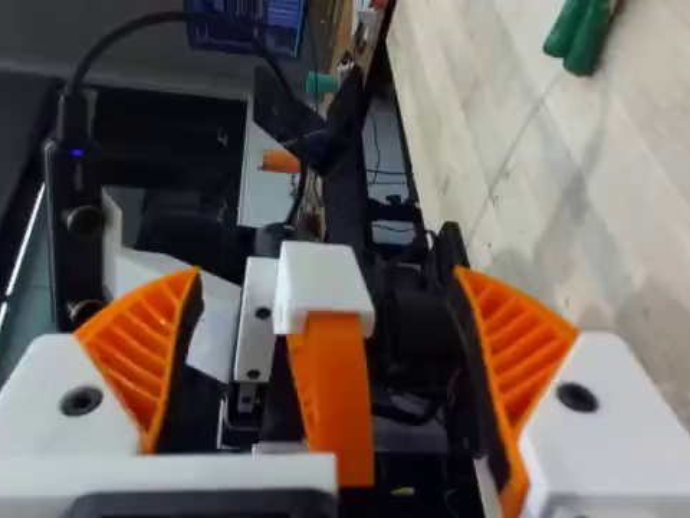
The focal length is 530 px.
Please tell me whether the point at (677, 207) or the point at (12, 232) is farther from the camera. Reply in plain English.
I'd go with the point at (12, 232).

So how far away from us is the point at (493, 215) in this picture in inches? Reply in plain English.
I'd say 15.3 in.

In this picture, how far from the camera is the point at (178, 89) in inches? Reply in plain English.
75.3 in.

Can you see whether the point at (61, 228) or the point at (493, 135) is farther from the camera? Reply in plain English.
It's the point at (493, 135).

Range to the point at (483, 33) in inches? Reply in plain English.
The point at (483, 33) sits about 16.7 in away.

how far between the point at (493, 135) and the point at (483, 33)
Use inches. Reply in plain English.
It's about 3.7 in.

